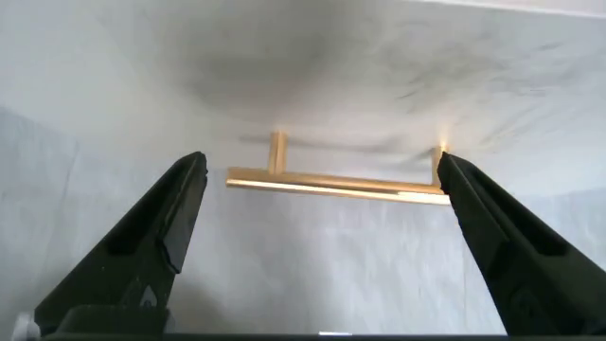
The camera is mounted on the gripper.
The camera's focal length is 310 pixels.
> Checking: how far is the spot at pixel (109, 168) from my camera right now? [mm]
Approx. 666 millimetres
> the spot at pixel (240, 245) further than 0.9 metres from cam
No
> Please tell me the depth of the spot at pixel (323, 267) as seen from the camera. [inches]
Approx. 24.5 inches
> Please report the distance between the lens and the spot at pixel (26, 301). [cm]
Approx. 57.7 centimetres
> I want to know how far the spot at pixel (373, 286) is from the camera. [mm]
Approx. 610 millimetres
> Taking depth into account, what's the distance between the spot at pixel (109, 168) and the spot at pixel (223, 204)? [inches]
Approx. 10.4 inches
